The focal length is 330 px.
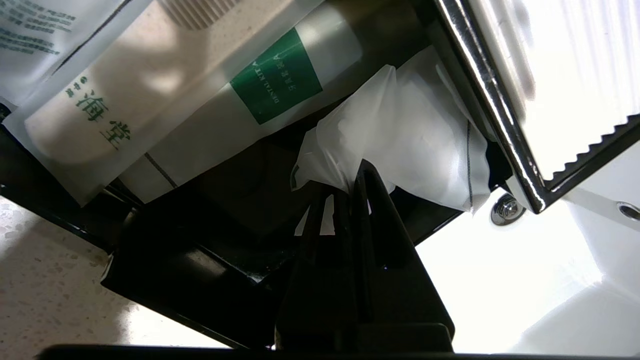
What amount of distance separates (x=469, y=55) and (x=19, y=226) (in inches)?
7.64

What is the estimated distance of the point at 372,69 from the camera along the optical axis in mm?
127

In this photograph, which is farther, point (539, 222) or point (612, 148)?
point (539, 222)

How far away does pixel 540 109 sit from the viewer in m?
0.101

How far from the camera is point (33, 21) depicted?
90 millimetres

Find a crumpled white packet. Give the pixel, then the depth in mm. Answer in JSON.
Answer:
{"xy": [410, 135], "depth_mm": 127}

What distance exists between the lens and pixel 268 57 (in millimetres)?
110

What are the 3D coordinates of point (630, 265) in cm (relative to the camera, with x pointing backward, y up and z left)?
(-43.4, -11.3, -42.3)

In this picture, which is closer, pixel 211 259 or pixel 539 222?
pixel 211 259

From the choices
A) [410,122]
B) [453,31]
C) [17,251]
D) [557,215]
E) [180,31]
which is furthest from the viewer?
[557,215]

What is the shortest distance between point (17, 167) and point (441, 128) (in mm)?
152

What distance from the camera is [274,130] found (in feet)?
0.436

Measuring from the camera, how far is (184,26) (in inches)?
4.12

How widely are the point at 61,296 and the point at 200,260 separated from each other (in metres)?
0.082

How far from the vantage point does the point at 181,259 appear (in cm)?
14.5

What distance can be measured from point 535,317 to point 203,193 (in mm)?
633

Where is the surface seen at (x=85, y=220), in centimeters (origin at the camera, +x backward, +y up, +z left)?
(-11.7, -1.4, 8.5)

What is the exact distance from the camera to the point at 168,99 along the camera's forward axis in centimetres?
11.0
